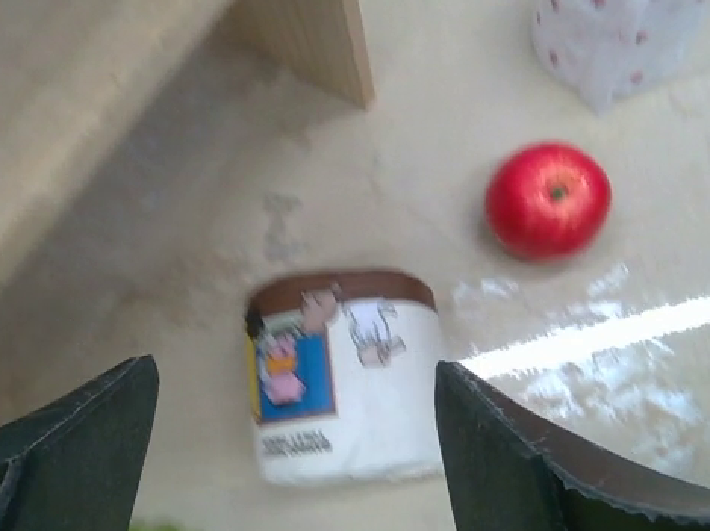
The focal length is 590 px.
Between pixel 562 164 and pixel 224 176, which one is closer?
pixel 562 164

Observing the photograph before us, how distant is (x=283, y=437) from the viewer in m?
0.307

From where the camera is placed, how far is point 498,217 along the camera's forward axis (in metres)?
0.382

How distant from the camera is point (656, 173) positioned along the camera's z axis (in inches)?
16.88

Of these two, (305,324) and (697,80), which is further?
(697,80)

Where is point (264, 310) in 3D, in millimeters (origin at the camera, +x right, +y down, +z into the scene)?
(-52, 26, 335)

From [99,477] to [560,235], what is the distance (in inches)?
12.40

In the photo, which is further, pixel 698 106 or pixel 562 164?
pixel 698 106

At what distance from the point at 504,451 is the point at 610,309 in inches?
13.53

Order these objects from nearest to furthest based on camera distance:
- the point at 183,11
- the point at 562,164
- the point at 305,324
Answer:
the point at 183,11 → the point at 305,324 → the point at 562,164

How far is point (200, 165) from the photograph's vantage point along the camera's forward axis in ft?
1.579

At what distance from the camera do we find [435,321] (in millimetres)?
354

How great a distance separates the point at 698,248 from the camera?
0.409m

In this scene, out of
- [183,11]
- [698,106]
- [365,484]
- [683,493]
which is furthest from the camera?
[698,106]

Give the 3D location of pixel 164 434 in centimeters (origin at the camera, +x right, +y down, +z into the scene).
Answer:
(-13.9, 12.3, 41.9)

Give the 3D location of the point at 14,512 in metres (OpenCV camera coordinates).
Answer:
(-0.046, 0.033, 0.076)

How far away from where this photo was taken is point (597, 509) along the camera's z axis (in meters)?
0.065

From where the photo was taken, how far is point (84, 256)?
47.1 cm

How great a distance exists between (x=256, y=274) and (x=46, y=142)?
0.216 meters

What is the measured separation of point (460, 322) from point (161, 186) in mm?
264

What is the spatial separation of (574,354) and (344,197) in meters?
0.199

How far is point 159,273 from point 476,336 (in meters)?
0.245

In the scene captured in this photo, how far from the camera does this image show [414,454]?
304 mm
